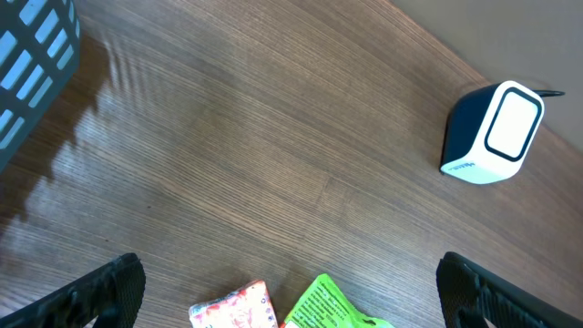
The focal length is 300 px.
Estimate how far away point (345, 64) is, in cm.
39.2
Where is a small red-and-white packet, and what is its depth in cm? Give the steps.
Location: (235, 309)
Edge pixels: (199, 304), (271, 304)
Size in the image = 271 - 199 = 72 px
Real size: about 6.6 cm
Depth = focal length * real size / size in the image = 300 * 6.6 / 72 = 27.5 cm
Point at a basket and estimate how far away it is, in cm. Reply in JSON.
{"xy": [33, 63], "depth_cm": 22.1}
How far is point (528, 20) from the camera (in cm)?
38.2
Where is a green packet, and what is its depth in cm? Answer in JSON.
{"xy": [329, 305], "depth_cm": 31.2}
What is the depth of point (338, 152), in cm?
36.9
